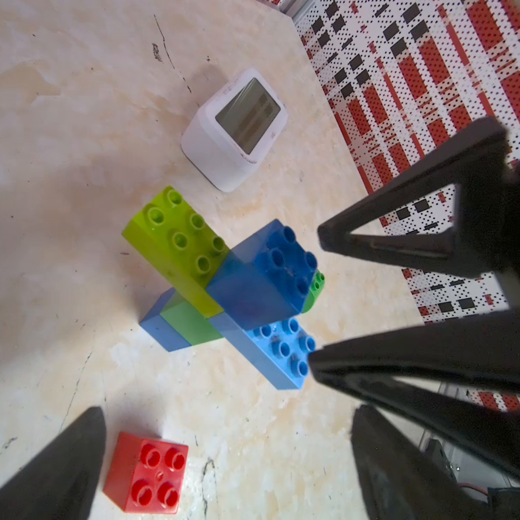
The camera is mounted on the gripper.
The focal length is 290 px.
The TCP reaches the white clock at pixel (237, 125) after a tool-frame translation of 1.0 centimeters to the right, 6.6 centimeters up and 25.1 centimeters forward.
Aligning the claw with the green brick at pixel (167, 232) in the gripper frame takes 3.0 centimeters to the left and 3.3 centimeters up.
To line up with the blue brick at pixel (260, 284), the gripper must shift right.
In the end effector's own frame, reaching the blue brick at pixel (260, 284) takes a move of 1.4 centimeters to the right, 2.1 centimeters up and 4.5 centimeters forward.
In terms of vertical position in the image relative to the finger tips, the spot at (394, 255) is further up.
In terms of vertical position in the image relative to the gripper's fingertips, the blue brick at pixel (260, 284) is further up.
